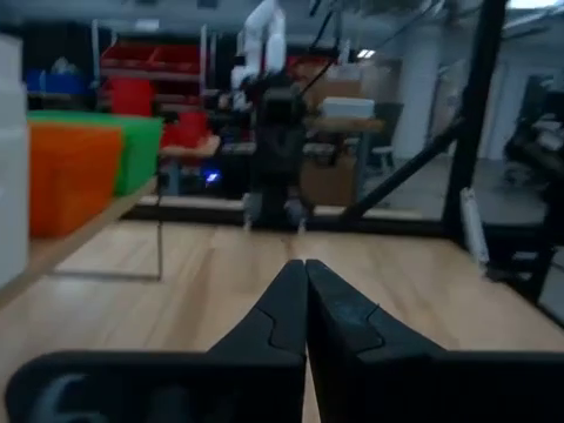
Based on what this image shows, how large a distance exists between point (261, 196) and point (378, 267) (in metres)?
0.28

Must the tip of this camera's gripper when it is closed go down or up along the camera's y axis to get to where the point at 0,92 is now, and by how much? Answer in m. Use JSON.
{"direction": "up", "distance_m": 0.079}

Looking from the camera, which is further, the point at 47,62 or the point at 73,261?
the point at 47,62

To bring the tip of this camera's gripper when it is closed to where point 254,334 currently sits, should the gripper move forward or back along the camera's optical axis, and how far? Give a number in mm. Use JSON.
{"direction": "back", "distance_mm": 45}

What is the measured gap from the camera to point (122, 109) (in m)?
2.21

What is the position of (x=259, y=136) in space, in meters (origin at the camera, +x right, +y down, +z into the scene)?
(-0.035, -0.112, 0.572)

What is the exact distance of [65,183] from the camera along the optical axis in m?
0.26

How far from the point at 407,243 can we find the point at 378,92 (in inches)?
169.13

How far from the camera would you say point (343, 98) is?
2581 millimetres

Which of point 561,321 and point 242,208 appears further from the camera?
point 242,208

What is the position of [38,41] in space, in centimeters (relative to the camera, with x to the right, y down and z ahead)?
(-274.3, -190.9, 419.6)

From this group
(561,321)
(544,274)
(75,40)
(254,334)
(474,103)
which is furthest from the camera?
(75,40)

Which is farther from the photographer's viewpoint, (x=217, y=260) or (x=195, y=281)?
(x=217, y=260)

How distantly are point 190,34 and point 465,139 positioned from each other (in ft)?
13.52

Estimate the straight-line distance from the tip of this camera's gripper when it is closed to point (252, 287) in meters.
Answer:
0.44

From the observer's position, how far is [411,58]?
4.59m

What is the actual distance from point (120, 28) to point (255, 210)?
430.2cm

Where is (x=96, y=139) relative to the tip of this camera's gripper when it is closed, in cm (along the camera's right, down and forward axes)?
(-15.3, -7.7, 18.5)

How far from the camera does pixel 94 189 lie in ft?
1.02

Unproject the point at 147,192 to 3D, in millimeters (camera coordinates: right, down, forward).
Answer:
(-161, -23, 451)

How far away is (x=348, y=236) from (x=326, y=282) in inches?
27.29

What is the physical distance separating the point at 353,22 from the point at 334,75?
7.654ft

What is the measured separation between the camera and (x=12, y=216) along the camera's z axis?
20.3 cm

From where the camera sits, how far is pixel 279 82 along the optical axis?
61.2 centimetres

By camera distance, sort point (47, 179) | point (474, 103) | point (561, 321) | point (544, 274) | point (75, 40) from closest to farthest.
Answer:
point (47, 179) < point (561, 321) < point (474, 103) < point (544, 274) < point (75, 40)

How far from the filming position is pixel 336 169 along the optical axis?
256.6cm

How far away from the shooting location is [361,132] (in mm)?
2504
